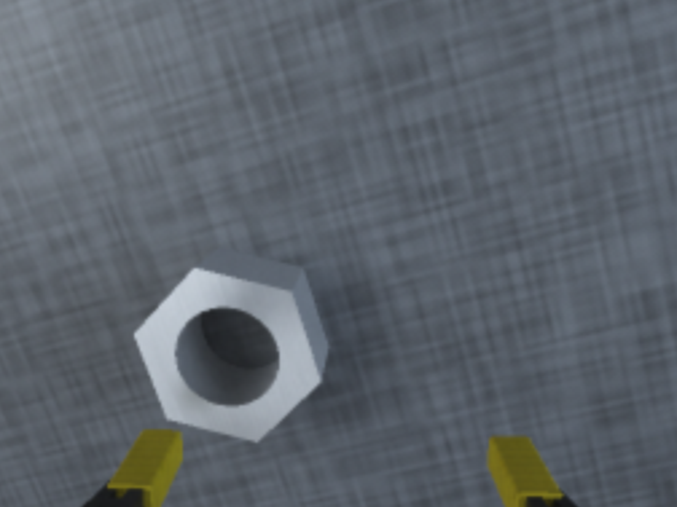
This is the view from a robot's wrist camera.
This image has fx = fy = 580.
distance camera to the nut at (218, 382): 5.7 in
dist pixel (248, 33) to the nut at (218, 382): 3.3 in
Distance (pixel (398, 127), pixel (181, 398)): 3.2 in
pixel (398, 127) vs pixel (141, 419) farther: Pixel (141, 419)
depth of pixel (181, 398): 5.4 in
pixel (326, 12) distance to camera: 5.2 in
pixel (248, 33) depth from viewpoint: 5.3 in
